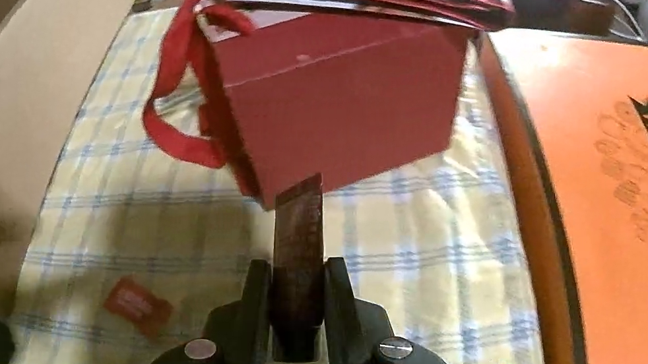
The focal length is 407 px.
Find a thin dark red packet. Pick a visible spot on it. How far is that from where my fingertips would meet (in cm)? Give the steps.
Where the fingertips would meet: at (297, 279), depth ≈ 12.9 cm
Thin dark red packet: at (300, 257), depth ≈ 11.8 cm
Forward = object depth − fingertip depth = 11.8 − 12.9 = -1.1 cm
Right of the fingertips ≈ 0.1 cm
Down from the fingertips ≈ -1.0 cm
Distance = √(forward² + right² + down²) = √((-1.1)² + 0.1² + (-1.0)²) = 1.5 cm
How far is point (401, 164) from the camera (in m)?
0.238
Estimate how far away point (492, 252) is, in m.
0.198
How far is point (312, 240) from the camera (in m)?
0.120
